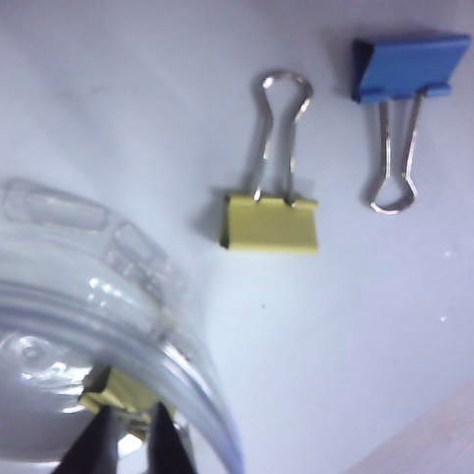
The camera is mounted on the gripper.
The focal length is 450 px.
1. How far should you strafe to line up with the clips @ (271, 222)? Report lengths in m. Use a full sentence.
The lateral move that lines the hand up with the clips @ (271, 222) is 0.034 m to the right.
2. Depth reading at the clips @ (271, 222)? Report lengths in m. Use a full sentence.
Relative to the camera, the clips @ (271, 222) sits at a depth of 0.124 m.
